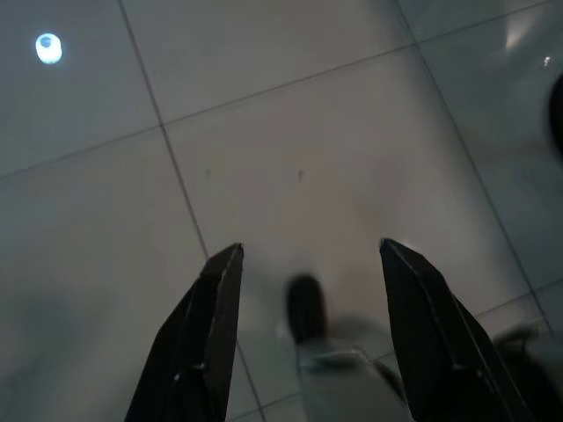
As far as I can tell, the surface at <478, 15> is 0.83 m from the camera.
As for the surface at <276, 331> and the surface at <409, 33>, the farther away is the surface at <409, 33>.
The distance from the camera to the surface at <329, 69> is 0.77 m.
The photo places the surface at <134, 82> at a depth of 0.72 m.
